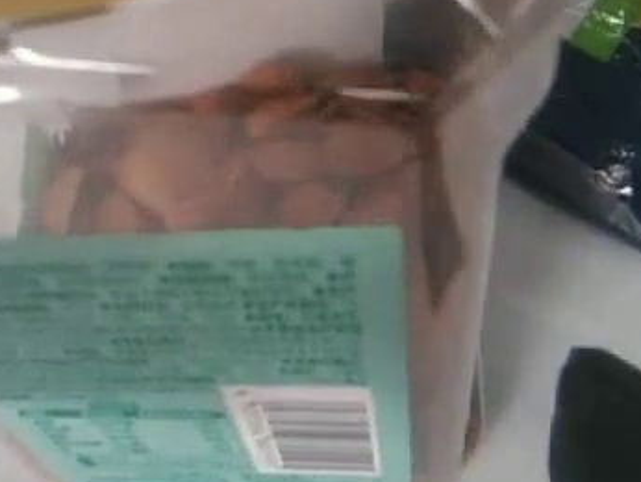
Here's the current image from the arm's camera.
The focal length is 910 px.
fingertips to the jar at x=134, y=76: 5 centimeters
